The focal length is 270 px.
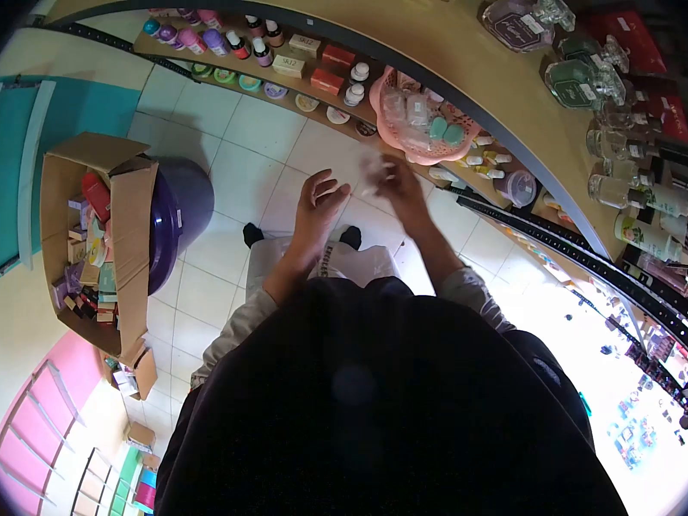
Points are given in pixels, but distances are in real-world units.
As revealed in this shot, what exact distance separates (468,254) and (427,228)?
0.99m

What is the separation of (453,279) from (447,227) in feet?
2.94

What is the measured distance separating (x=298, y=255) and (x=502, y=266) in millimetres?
1287

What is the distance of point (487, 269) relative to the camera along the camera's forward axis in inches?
49.86

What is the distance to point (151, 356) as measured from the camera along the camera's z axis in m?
1.26

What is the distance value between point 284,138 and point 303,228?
0.76 m

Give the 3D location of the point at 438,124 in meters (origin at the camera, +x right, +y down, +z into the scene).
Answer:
(0.218, -0.312, 0.529)

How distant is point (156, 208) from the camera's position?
0.58 metres

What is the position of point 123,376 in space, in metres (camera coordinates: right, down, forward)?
(-1.382, 0.723, 1.086)

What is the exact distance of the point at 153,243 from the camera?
62.3 centimetres

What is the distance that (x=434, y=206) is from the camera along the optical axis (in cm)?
113.4

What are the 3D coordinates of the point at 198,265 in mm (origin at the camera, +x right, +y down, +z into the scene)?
(-673, 30, 1093)

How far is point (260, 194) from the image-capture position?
104.2 cm

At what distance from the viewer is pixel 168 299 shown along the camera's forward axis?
119.2 centimetres

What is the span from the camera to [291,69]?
0.43m

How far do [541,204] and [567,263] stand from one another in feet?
1.37

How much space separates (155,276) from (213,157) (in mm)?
559

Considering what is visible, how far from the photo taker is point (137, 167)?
0.45 meters
